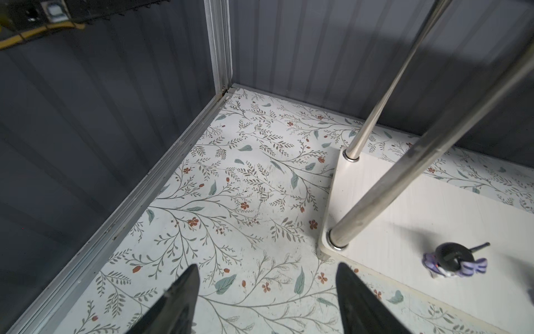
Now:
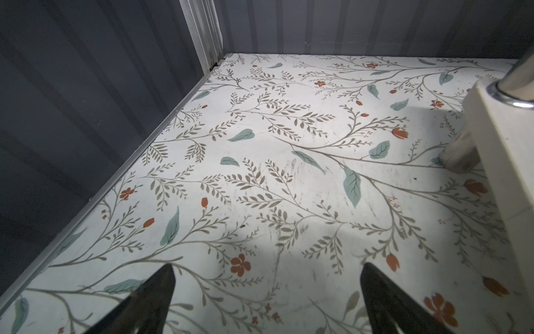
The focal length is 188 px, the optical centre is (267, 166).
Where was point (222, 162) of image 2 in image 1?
[235, 161]
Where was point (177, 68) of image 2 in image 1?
[202, 91]
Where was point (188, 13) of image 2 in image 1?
[214, 57]
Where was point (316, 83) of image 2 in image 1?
[288, 123]
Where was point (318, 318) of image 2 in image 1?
[272, 223]
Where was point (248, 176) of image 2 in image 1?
[248, 170]
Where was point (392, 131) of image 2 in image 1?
[318, 158]
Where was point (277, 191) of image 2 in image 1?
[261, 178]
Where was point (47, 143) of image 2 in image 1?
[142, 137]
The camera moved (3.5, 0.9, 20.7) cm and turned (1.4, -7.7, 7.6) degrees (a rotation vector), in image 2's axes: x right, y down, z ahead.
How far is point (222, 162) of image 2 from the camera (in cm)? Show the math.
Same point in image 1: (235, 161)
Lens distortion: small
Without the rotation = (235, 161) rotated by (-1.4, 7.7, -7.6) degrees = (260, 168)
Parallax in x = 260 - 222 = 38 px
Pixels from centre = 260 - 267 = -7 px
Depth = (focal length × move right - pixels from centre × move ahead) / parallax = (188 × 3.5 - (-7) × 20.7) / 38 = (658 - (-144.9)) / 38 = 802.9 / 38 = 21.1 cm
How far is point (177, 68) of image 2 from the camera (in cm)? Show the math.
Same point in image 1: (202, 91)
Lens distortion: small, but non-square pixels can throw off triangulation
Estimated depth ≈ 35.8 cm
